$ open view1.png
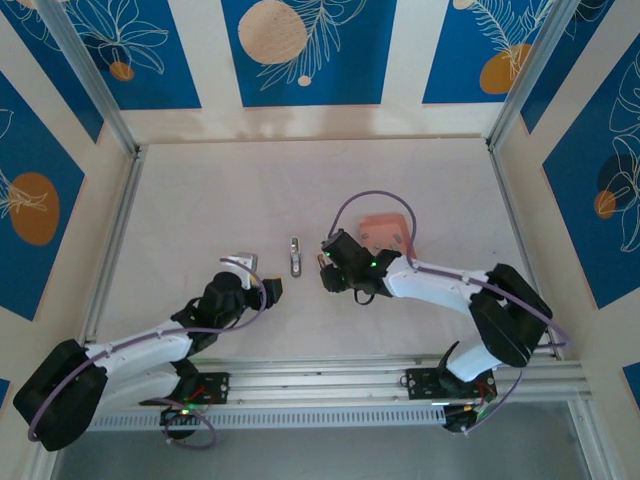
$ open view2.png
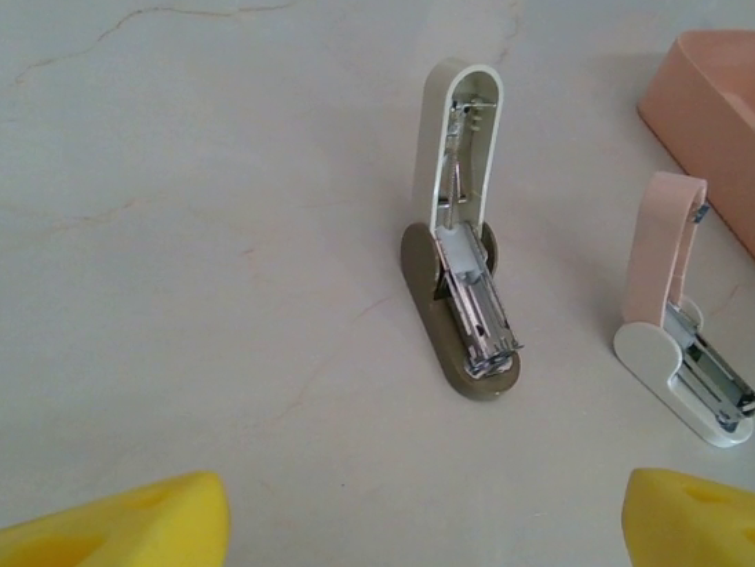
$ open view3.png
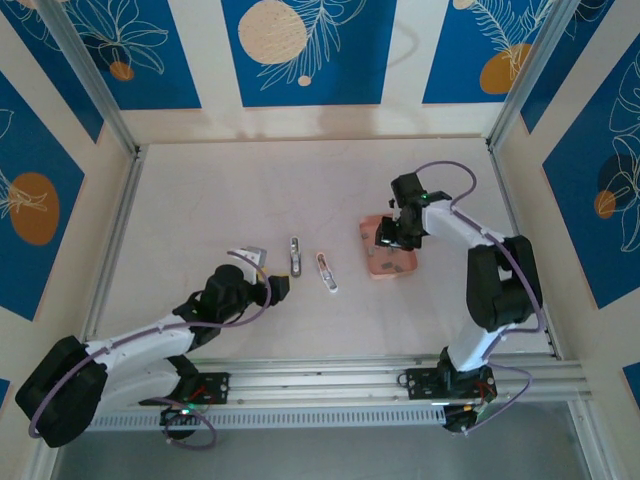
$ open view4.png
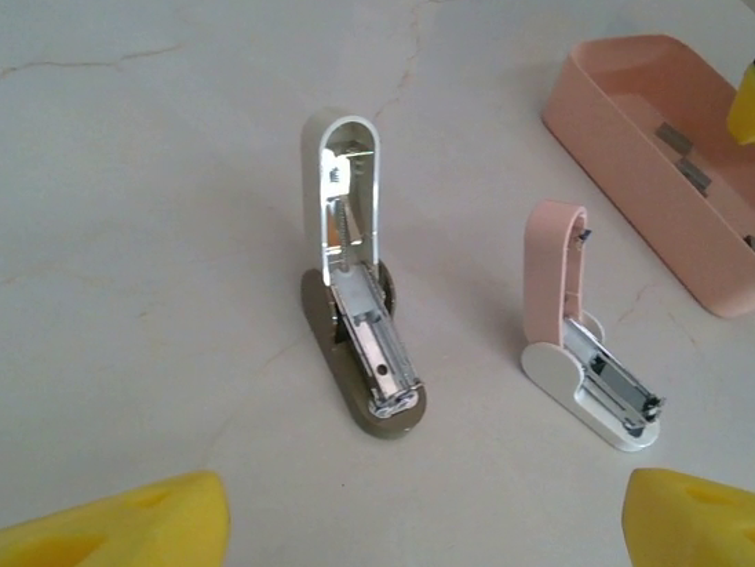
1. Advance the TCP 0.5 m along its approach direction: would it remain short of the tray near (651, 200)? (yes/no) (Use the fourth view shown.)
No
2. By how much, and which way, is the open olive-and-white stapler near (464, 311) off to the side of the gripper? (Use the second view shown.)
0.014 m to the right
